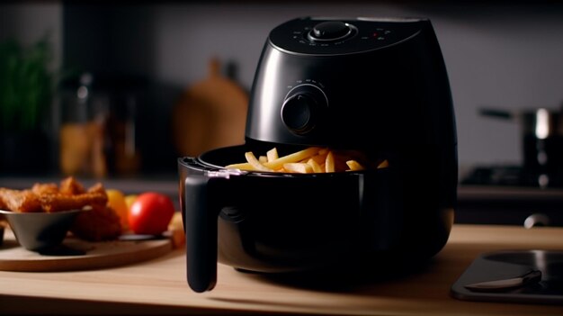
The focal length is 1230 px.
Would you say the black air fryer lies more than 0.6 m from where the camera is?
yes
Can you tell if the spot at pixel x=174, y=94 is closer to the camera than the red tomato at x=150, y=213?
no
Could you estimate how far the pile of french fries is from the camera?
1.47 m
